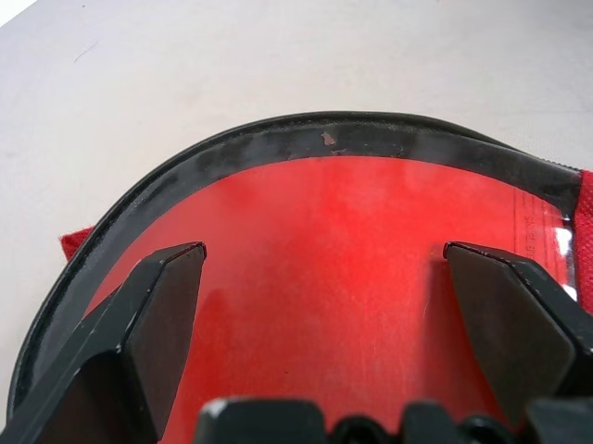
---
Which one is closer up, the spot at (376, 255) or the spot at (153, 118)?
The spot at (376, 255).

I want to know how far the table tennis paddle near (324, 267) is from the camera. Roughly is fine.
112 mm.

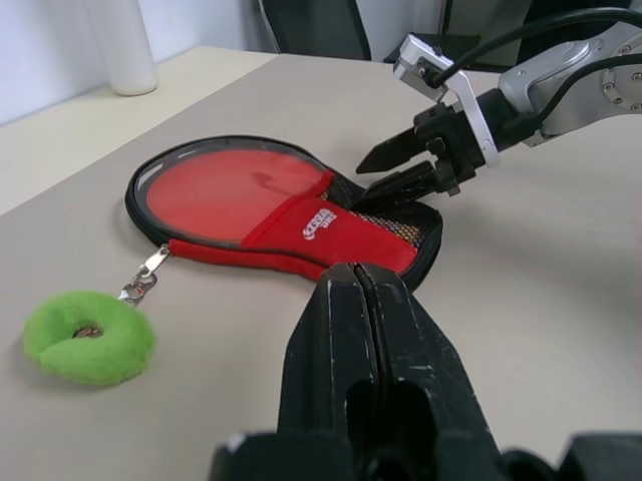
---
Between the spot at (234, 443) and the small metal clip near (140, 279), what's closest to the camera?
The spot at (234, 443).

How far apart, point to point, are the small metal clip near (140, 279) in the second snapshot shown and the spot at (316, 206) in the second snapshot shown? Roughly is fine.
146 mm.

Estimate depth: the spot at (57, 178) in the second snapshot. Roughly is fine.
441 mm.

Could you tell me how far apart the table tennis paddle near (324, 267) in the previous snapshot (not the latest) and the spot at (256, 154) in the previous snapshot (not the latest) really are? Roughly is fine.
60 mm.

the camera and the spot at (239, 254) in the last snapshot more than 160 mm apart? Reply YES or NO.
YES.

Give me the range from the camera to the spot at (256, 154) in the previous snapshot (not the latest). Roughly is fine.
148 mm.

